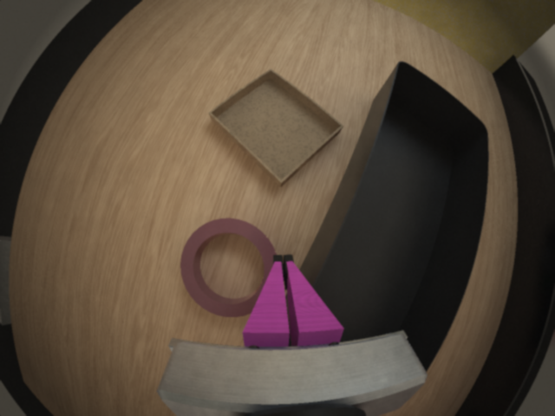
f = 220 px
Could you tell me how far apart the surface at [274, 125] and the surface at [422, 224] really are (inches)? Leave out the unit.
9.4
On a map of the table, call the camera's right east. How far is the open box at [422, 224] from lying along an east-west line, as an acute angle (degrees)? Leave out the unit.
63
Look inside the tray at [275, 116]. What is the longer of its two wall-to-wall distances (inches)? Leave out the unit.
4.9
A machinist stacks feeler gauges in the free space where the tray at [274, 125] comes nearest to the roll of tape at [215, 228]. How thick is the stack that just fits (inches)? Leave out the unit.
2.1
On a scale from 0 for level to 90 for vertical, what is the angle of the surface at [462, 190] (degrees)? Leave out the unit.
90
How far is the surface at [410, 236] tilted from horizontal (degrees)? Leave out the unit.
0
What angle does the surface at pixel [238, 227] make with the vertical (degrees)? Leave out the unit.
90
